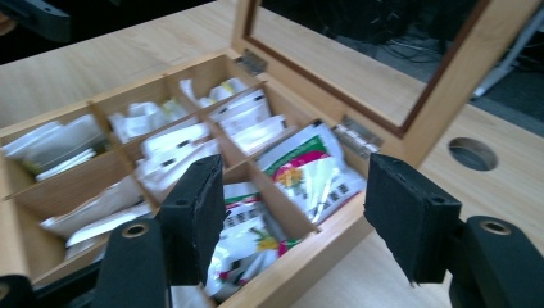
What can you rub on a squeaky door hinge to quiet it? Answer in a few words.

A little oil or grease

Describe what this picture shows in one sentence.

A black two-fingered gripper is above an open wooden box on a light wood table, and the box's compartments hold small packets, mostly white with a few colourful ones.

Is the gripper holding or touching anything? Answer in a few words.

Nothing, as far as can be seen

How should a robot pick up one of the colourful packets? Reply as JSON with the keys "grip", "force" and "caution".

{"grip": "pinch one packet by its edge and lift it straight up", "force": "gentle", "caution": "avoid tearing the packet or hitting the compartment dividers and the open lid"}

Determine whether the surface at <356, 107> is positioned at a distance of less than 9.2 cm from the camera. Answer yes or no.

No

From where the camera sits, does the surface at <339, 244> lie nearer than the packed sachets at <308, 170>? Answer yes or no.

Yes

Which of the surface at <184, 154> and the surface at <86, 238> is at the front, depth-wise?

The surface at <86, 238>

